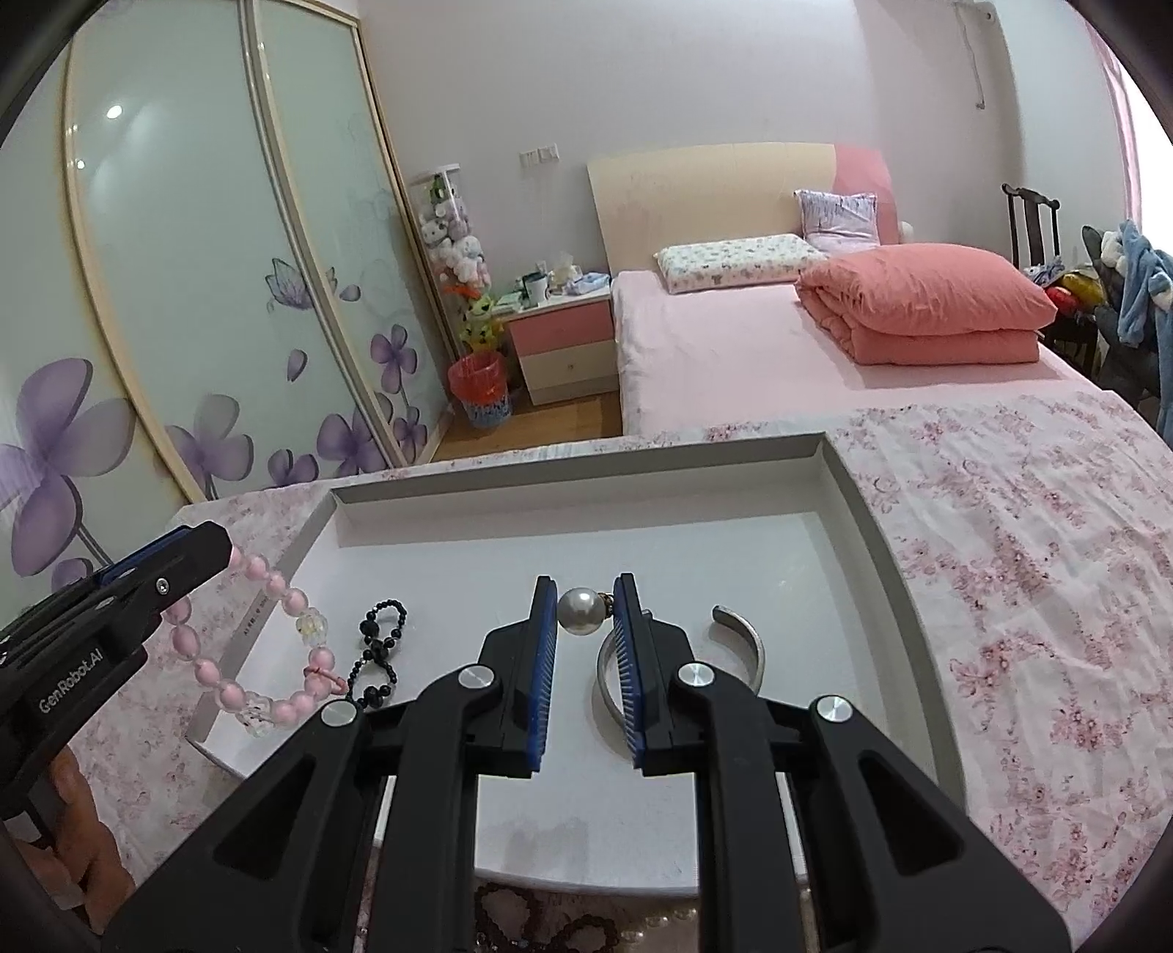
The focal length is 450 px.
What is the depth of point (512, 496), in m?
0.27
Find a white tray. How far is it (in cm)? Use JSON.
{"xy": [767, 531], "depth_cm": 22.2}
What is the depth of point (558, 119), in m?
1.57
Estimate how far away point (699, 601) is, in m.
0.20
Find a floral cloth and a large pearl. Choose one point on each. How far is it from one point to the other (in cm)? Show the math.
Floral cloth: pixel (771, 259), depth ≈ 146.8 cm
Large pearl: pixel (580, 607), depth ≈ 11.7 cm
Offset across the image ≈ 110.3 cm
Depth offset = 146.8 − 11.7 = 135.1 cm
Distance = √(offset across the image² + depth offset²) = √(110.3² + 135.1²) = 174.4 cm
